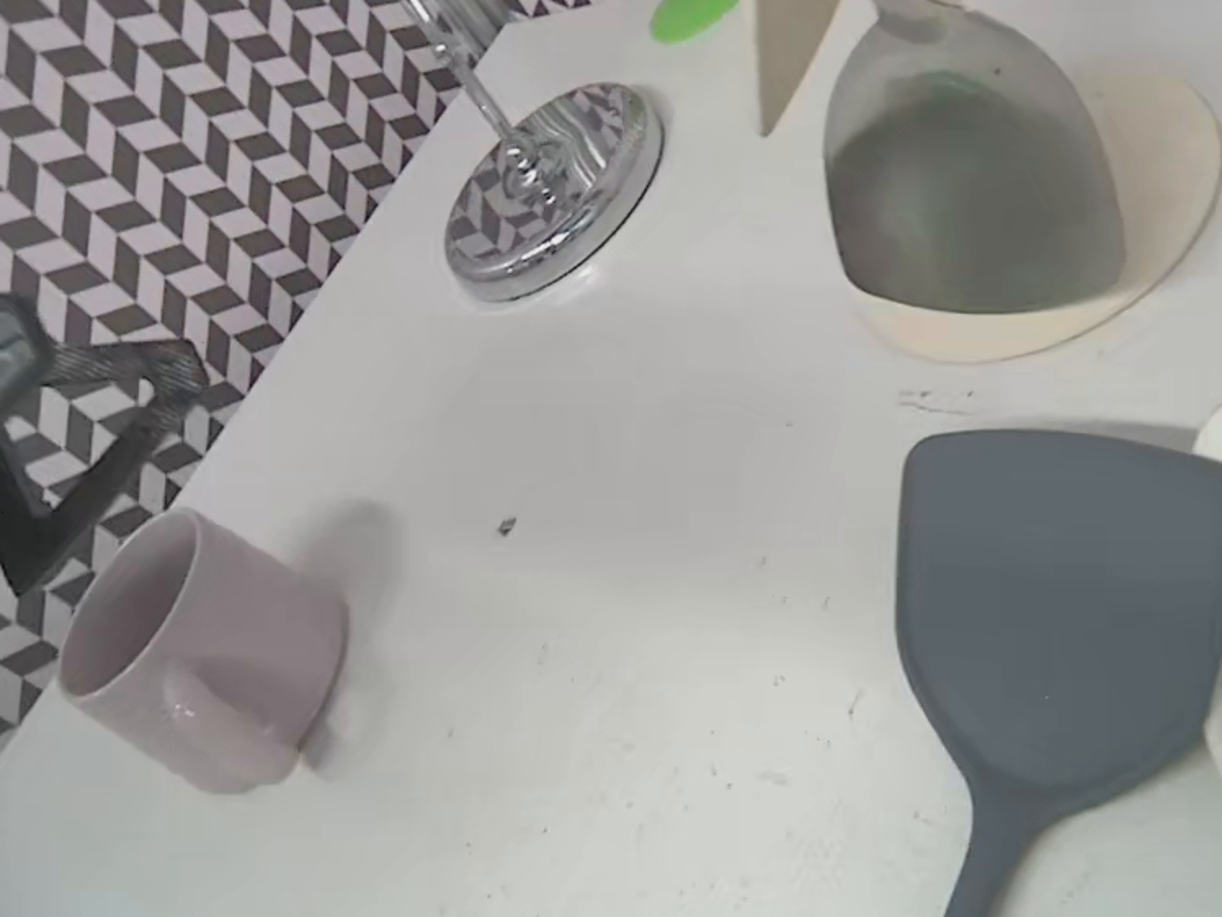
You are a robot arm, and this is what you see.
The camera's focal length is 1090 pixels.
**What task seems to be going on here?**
A gripper seems to be working around a mug and kitchen utensils on a table, though the exact task isn't clear.

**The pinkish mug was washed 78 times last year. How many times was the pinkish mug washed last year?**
The pinkish mug was washed 78 times last year.

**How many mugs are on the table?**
There is one mug on the table.

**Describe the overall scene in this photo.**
A white tabletop with small marks on it holds a pale pinkish mug, a shiny round metal base with a pole, and flat-headed kitchen utensils, one of them dark blue-grey. A pale round item and part of a bright green object are also in view. Beyond the table's edge is a surface with a dark and light zigzag pattern, and a black gripper part reaches in from the left.

**how wide would u say the mug @ (211, 646) is
Use millimetres. Digits only.**
126

